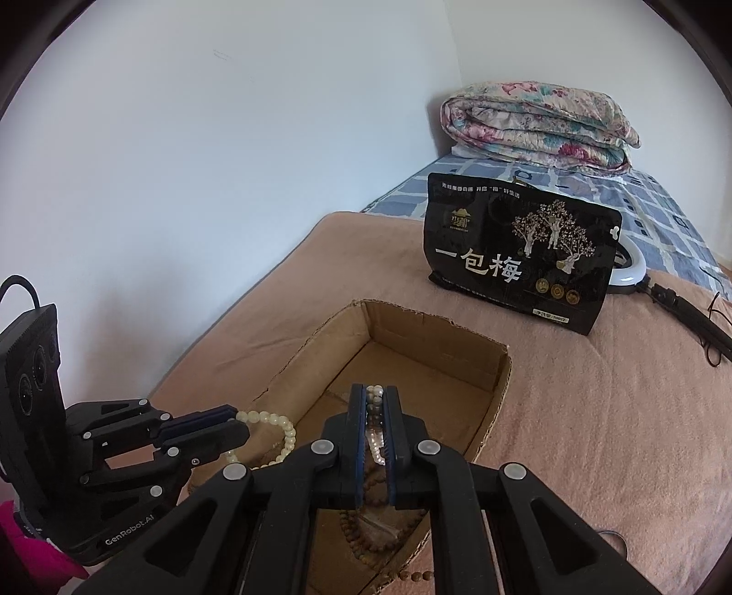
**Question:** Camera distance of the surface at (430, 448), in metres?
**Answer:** Depth: 0.078 metres.

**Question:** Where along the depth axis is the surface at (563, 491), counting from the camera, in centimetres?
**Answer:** Maybe 16.1 centimetres.

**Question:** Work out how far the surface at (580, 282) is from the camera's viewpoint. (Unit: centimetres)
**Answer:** Around 23.9 centimetres.

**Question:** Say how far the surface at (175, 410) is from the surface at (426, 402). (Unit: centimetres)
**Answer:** About 33.3 centimetres, straight-line.

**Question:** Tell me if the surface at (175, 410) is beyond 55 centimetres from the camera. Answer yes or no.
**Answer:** No.

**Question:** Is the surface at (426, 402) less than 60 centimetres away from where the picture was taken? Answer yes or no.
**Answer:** Yes.

